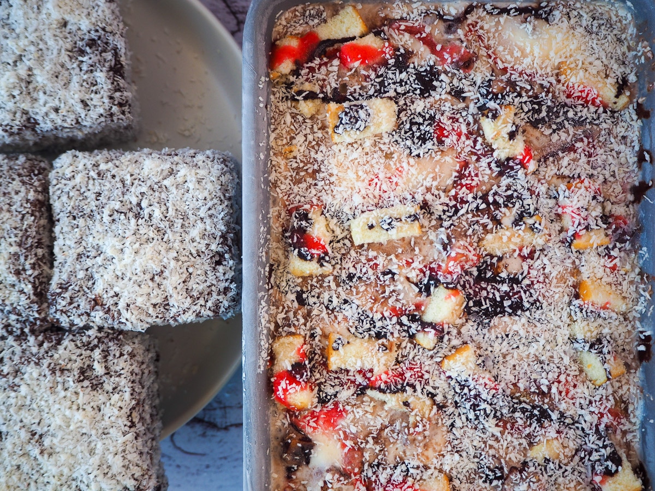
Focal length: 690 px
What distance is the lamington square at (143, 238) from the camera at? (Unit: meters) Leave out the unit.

0.221

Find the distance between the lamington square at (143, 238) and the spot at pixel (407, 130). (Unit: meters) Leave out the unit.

0.093

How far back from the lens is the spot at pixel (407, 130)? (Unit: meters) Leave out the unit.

0.228

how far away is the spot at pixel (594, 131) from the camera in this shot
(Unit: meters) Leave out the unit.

0.232

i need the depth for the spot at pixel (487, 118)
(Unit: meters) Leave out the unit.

0.226

